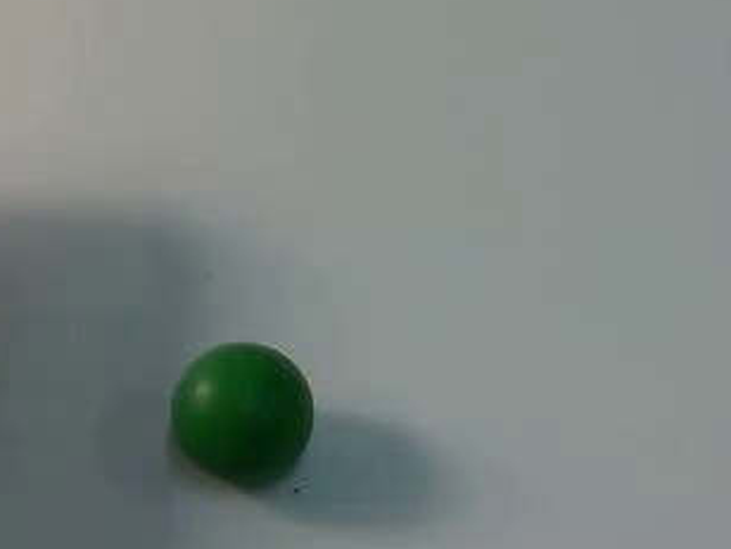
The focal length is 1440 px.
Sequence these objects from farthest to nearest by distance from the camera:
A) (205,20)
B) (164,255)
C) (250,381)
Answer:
1. (205,20)
2. (164,255)
3. (250,381)

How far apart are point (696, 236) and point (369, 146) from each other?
0.423 ft

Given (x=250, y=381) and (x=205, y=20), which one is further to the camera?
(x=205, y=20)

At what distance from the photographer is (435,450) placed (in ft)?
1.526

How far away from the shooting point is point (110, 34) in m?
0.606

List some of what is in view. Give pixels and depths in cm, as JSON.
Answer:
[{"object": "ball", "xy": [243, 412], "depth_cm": 43.0}]

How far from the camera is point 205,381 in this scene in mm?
435

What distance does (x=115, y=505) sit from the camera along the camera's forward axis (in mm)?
451

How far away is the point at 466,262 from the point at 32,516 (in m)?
0.176

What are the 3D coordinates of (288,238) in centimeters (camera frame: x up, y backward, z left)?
(1.3, -52.8, 2.8)

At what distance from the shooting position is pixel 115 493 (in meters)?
0.454

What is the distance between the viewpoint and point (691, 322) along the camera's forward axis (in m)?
0.502

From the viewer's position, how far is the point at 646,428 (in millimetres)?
471

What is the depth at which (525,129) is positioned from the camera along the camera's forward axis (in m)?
0.569

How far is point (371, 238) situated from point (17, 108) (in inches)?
6.15

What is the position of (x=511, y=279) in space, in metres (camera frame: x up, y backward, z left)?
(-0.002, -0.515, -0.052)

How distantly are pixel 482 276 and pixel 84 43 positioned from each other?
0.204 metres

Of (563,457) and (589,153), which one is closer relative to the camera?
(563,457)
